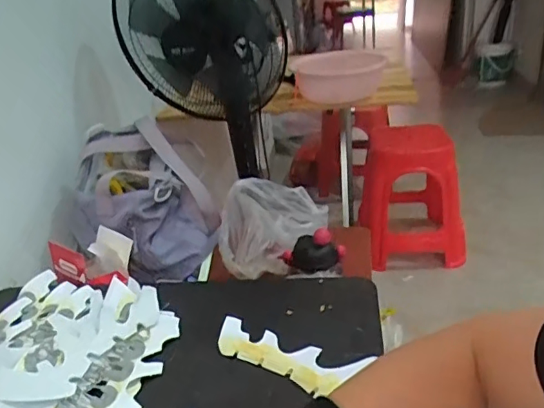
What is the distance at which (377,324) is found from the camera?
2.005 ft

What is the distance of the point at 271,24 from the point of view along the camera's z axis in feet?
3.432

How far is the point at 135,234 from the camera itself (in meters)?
0.898

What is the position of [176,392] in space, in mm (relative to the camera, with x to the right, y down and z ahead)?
(-107, 210, 564)

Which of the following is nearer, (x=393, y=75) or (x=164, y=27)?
(x=164, y=27)

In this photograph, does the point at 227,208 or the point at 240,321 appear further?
the point at 227,208

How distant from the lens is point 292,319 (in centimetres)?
66.9

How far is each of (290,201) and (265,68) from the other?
0.318 m

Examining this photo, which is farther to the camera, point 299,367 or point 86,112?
point 86,112

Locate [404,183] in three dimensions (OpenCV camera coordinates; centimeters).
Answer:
(60.6, -9.6, 231.4)

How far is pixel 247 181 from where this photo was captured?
41.11 inches

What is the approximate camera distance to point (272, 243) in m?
1.040

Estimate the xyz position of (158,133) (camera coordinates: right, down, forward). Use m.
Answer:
(-0.221, -0.136, 0.984)

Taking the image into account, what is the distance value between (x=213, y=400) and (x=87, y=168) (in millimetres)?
586

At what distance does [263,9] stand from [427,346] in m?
0.837

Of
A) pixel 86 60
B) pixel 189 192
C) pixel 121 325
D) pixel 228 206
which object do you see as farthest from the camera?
pixel 86 60

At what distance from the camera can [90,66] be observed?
118.9 centimetres

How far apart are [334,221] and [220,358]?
5.523ft

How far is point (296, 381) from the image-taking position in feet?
1.845

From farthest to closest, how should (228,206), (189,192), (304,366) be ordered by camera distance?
(228,206) > (189,192) > (304,366)

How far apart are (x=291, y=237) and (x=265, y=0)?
47.8 cm

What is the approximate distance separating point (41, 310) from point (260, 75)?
2.331ft

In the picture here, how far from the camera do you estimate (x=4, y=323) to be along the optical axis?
2.329ft
